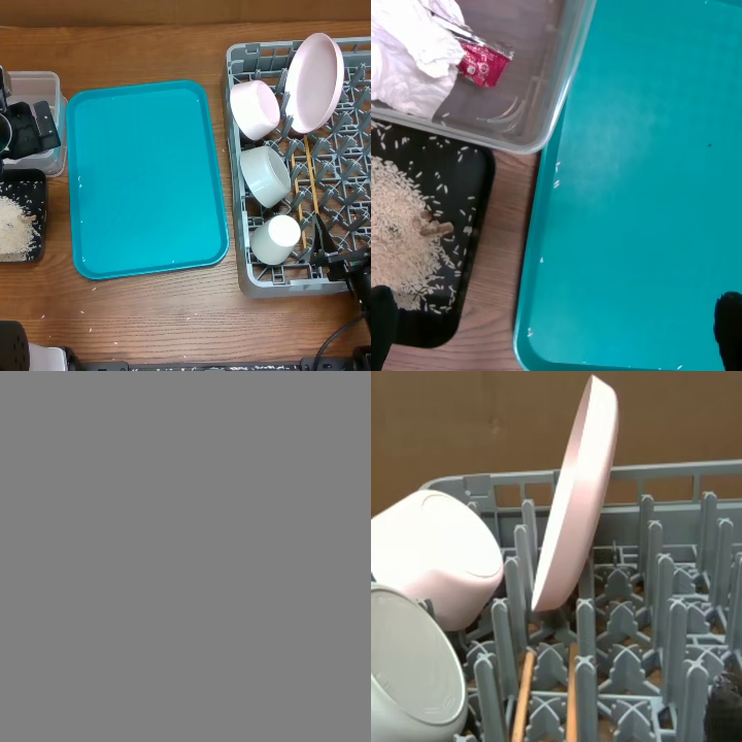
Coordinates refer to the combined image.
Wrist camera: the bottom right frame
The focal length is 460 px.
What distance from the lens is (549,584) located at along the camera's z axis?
0.993 ft

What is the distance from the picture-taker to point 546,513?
485 millimetres

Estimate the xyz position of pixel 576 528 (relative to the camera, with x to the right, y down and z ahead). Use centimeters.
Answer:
(1.1, -1.7, 28.3)

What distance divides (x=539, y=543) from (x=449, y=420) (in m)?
0.225

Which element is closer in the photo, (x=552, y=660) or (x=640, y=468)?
(x=552, y=660)

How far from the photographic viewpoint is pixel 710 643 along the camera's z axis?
14.71 inches

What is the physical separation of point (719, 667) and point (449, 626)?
0.188m

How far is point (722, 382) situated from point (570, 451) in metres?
0.227

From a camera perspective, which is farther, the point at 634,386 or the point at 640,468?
the point at 634,386

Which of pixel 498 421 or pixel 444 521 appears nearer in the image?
pixel 444 521

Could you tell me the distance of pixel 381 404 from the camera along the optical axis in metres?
0.584

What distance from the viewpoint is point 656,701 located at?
322mm

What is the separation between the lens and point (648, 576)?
413 mm

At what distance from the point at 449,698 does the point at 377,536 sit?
0.480 feet

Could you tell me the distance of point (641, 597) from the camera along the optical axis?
422 mm

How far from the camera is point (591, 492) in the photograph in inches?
10.98

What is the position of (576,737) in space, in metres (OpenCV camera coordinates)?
(0.011, 0.108, 0.290)
